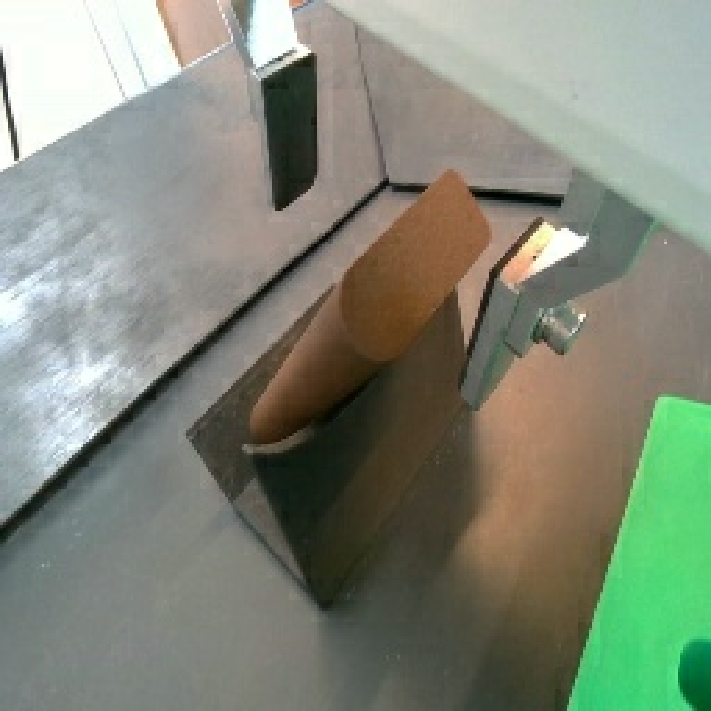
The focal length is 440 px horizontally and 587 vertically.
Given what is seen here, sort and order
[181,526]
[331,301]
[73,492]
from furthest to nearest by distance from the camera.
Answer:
[73,492]
[181,526]
[331,301]

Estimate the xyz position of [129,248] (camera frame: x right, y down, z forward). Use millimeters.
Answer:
(-189, -72, 375)

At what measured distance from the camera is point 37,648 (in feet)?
0.754

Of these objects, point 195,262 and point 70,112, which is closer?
point 195,262

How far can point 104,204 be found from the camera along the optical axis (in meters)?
0.381

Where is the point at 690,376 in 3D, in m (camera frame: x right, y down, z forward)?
(0.164, 0.006, 0.206)

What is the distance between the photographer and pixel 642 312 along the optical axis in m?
0.241

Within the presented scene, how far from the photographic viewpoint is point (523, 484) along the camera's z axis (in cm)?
19.9

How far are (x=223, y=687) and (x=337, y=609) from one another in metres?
0.054

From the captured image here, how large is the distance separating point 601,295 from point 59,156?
0.440 m

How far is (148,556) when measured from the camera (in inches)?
9.70

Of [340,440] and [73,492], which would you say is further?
[73,492]

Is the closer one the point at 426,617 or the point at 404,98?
the point at 426,617

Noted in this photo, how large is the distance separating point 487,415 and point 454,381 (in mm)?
23

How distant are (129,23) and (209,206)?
0.203 meters

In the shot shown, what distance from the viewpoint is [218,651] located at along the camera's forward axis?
195mm

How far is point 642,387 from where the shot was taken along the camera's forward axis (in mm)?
211

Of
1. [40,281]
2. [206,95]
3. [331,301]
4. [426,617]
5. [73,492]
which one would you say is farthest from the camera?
[206,95]

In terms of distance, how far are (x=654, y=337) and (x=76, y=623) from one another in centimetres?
33.0

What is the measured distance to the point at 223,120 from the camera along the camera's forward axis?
0.438 m

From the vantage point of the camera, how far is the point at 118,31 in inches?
18.18

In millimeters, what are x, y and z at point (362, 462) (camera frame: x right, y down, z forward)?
(7, 34, 190)

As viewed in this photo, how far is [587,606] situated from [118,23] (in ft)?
1.844
